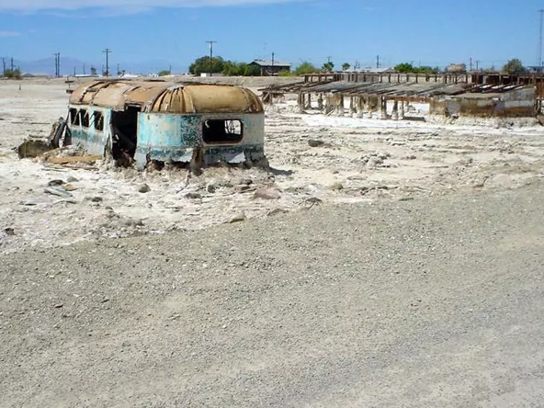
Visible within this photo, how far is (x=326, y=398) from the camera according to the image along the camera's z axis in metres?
4.82

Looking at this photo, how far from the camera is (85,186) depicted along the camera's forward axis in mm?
14421

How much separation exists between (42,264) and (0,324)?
1454mm

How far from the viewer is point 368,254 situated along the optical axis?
8017 mm

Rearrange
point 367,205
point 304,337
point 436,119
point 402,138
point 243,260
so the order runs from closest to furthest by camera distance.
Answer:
point 304,337 → point 243,260 → point 367,205 → point 402,138 → point 436,119

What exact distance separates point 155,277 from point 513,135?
69.8 ft

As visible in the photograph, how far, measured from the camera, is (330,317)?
244 inches

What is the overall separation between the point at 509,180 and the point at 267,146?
8.55 meters

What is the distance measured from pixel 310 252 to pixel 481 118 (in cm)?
2355

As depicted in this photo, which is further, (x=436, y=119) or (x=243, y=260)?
(x=436, y=119)

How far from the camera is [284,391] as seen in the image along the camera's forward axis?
491cm

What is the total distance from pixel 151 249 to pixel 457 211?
4.60 m

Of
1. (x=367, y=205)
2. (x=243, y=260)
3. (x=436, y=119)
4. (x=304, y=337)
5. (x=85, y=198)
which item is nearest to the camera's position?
(x=304, y=337)

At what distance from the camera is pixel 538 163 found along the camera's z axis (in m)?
18.5

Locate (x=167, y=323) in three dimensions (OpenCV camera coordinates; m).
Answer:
(-0.87, 1.00, 5.99)

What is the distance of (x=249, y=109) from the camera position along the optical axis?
15443mm

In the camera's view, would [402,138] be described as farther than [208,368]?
Yes

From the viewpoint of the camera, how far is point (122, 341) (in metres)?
5.63

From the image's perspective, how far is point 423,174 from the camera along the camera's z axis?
17.0 meters

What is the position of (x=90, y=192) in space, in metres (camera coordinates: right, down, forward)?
(-3.48, -0.22, 13.62)

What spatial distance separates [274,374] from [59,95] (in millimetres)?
56073

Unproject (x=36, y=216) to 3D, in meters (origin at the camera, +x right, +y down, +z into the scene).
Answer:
(-3.68, 0.19, 11.07)

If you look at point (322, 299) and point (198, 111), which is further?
point (198, 111)
